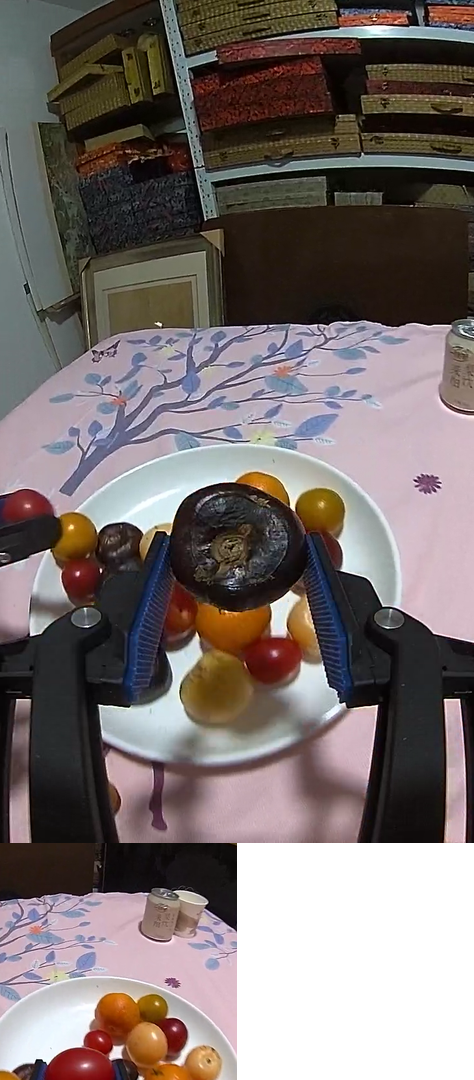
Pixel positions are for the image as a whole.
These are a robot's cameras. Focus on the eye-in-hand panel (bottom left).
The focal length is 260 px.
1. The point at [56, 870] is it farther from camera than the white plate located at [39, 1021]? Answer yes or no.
Yes
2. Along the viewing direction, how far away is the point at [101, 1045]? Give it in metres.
Approximately 0.235 metres
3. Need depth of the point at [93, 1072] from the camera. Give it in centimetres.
Approximately 10.1 centimetres
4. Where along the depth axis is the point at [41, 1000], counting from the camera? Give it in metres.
Approximately 0.272 metres
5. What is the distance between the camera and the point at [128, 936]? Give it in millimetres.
Approximately 495 millimetres
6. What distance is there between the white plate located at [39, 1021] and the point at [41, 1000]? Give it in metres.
Approximately 0.023 metres
